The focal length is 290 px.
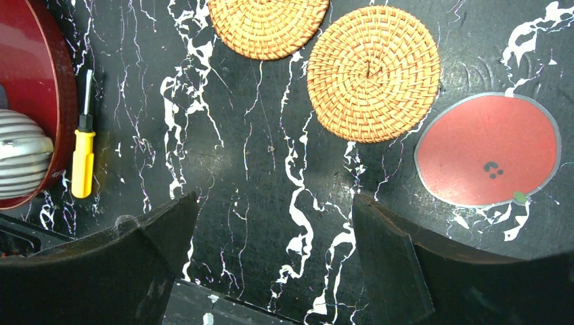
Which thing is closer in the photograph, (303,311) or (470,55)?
(470,55)

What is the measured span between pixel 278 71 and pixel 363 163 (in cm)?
10.5

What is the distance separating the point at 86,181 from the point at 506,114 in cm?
41.1

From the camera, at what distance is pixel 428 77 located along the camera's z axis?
0.206 meters

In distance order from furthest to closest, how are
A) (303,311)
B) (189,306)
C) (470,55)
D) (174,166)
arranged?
(189,306) > (174,166) > (303,311) > (470,55)

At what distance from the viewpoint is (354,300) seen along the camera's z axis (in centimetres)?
26.0

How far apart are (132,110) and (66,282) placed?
0.287m

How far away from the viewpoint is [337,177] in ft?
0.810

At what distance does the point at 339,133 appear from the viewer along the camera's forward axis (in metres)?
0.234

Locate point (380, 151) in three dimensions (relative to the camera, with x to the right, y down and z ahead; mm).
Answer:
(73, -11, 232)

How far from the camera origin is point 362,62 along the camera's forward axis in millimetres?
220

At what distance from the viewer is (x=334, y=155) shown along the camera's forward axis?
0.245 m

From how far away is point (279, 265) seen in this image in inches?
11.03

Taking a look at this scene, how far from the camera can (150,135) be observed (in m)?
0.307

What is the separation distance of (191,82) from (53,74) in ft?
0.515

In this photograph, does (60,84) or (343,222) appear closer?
(343,222)

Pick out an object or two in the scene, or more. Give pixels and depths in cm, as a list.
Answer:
- flat red coaster (489, 149): 20.5 cm

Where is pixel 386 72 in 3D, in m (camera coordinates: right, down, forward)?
(0.072, -0.069, 0.215)
